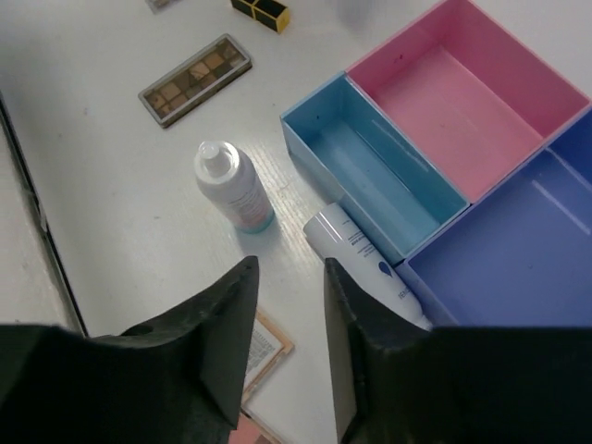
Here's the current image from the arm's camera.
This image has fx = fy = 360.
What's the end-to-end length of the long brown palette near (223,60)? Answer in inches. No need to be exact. 5
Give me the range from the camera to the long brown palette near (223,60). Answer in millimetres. 426
